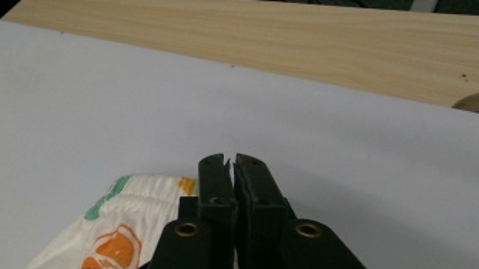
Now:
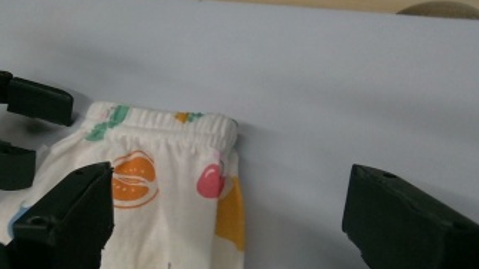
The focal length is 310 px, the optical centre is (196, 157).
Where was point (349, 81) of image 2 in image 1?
[434, 196]
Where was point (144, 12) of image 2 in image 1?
[166, 73]
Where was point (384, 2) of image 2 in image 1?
[440, 85]
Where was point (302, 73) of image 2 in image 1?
[372, 177]
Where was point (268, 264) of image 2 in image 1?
out of view
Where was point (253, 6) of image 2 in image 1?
[297, 82]
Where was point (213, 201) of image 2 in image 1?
out of view
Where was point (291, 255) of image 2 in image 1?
out of view
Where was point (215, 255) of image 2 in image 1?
out of view
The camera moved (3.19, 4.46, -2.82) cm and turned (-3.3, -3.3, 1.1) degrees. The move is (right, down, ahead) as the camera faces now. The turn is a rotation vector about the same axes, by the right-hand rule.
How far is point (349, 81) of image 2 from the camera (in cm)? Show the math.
Same point in image 1: (434, 196)
Lens distortion: small
With the camera's turn undone = (434, 196) rotated by (3.3, 3.3, -1.1) degrees = (463, 174)
Parallax in x = 463 - 349 = 114 px
Pixels from centre = 463 - 196 = 267 px
Depth = (focal length * move right - pixels from centre * move ahead) / parallax = (310 * 3.19 - 267 * (-2.82)) / 114 = (988.9 - (-752.94)) / 114 = 1741.84 / 114 = 15.3 cm
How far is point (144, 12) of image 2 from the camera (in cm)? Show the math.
Same point in image 1: (166, 73)
Lens distortion: small
With the camera's turn undone = (166, 73) rotated by (3.3, 3.3, -1.1) degrees = (182, 54)
Parallax in y = 54 - 12 = 42 px
Pixels from centre = 54 - 157 = -103 px
Depth = (focal length * move down - pixels from centre * move ahead) / parallax = (310 * 4.46 - (-103) * (-2.82)) / 42 = (1382.6 - 290.46) / 42 = 1092.14 / 42 = 26.0 cm
